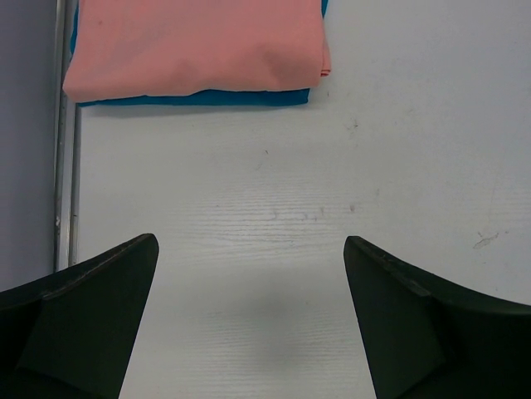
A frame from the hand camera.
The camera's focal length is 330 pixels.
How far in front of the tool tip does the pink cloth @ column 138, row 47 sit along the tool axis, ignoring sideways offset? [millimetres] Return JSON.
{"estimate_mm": 210}
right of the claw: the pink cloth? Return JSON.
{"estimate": false}
